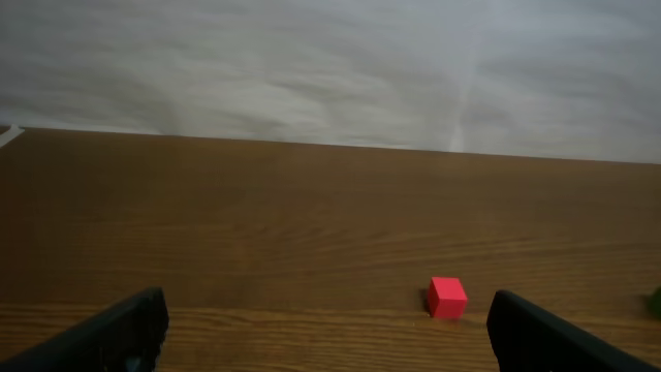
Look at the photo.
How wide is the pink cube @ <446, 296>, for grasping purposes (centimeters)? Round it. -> About 3 centimeters
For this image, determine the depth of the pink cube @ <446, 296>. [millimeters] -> About 301 millimeters
